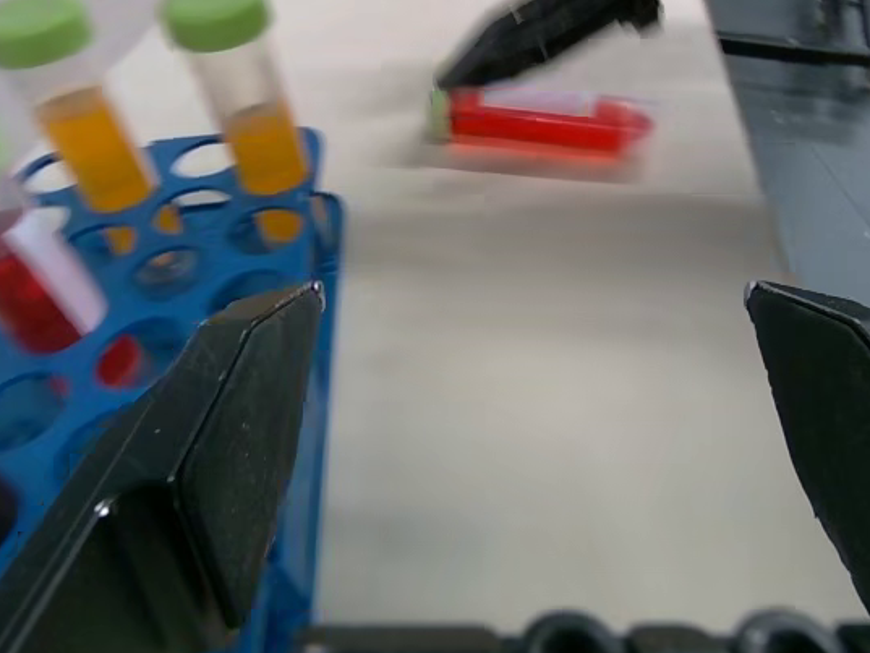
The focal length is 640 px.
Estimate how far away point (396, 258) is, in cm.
28.3
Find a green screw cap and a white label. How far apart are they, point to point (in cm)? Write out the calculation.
Green screw cap: at (21, 33), depth ≈ 20.1 cm
White label: at (39, 247), depth ≈ 18.3 cm
Offset across the image ≈ 7.1 cm
Depth offset = 20.1 − 18.3 = 1.8 cm
Straight-line distance = √(offset across the image² + depth offset²) = √(7.1² + 1.8²) = 7.3 cm
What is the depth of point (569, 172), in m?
0.320
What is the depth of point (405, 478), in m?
0.209
